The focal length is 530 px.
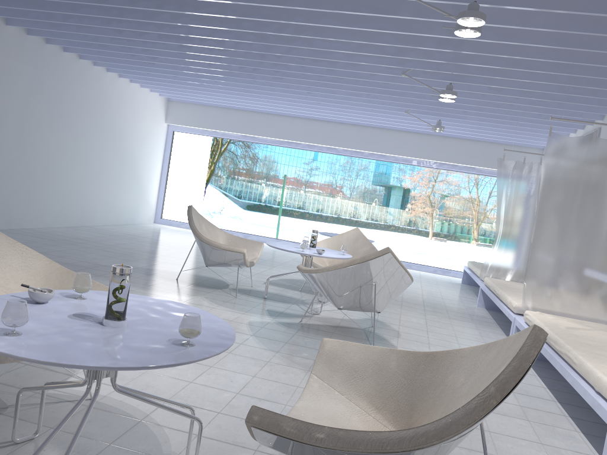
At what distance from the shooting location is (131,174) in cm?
947

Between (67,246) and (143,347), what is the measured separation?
5260 mm

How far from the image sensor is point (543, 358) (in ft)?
14.1

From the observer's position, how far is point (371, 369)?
2024 millimetres

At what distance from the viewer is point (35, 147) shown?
7.01 m

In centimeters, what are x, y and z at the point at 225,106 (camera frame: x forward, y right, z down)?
(1007, -149, -232)

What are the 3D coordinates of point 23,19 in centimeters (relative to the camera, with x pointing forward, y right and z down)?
(615, -328, -244)

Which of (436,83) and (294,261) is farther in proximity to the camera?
(294,261)

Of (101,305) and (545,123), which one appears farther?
(545,123)

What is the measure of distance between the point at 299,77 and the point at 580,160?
3516 mm

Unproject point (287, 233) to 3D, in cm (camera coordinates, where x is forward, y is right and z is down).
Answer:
(1175, -35, 13)

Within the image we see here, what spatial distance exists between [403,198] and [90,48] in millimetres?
6828

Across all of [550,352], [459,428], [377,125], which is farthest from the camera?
[377,125]

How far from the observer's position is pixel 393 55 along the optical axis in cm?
496

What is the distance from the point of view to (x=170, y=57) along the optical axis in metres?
6.54

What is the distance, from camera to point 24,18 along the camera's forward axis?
5757 millimetres

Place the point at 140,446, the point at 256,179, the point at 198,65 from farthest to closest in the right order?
the point at 256,179 → the point at 198,65 → the point at 140,446

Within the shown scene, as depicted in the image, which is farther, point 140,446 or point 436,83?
point 436,83

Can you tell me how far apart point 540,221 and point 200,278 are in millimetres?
3289

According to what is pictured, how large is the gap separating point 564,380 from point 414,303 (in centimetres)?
235

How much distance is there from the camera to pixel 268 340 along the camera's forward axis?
363cm

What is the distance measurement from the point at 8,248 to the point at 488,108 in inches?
236

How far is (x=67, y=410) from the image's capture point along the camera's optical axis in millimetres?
2160
